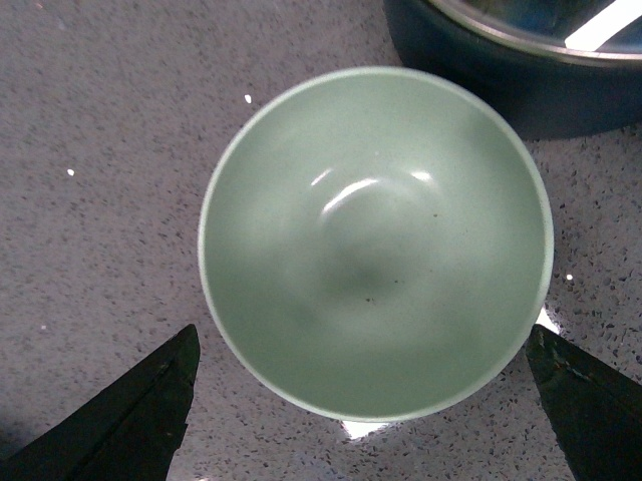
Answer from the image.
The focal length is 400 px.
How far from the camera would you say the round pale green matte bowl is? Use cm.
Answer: 19.3 centimeters.
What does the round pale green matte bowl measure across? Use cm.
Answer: 12.5 centimeters.
